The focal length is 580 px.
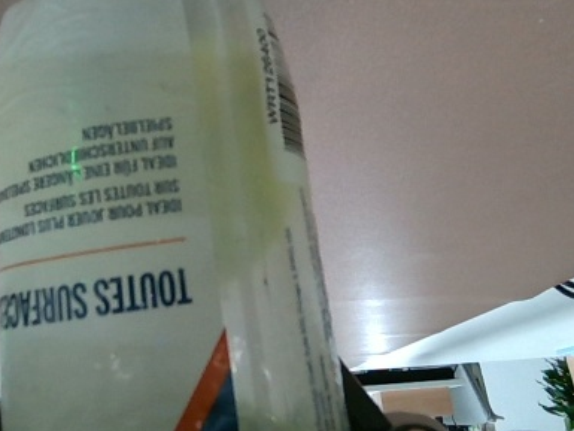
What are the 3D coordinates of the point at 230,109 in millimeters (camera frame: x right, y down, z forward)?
(-11, -21, 111)

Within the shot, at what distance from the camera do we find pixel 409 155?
28.8 centimetres

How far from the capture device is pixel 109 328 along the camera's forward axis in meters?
0.100

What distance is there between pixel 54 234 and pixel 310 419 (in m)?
0.059

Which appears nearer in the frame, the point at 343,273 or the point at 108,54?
the point at 108,54

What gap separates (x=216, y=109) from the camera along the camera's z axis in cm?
11.0

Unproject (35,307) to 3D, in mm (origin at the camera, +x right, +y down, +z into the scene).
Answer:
(-46, 17, 104)

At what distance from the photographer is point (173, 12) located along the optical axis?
110mm

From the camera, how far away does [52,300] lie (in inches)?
4.03

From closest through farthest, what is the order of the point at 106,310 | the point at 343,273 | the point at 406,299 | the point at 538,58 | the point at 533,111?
the point at 106,310
the point at 538,58
the point at 533,111
the point at 343,273
the point at 406,299

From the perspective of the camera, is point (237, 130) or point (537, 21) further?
point (537, 21)

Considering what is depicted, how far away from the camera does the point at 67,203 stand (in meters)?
0.104

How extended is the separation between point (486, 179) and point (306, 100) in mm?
145

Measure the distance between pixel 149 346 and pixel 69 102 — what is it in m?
0.048

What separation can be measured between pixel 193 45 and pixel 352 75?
11.7 centimetres

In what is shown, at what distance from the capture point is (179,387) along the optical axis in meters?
0.100

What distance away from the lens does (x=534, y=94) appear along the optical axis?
246mm
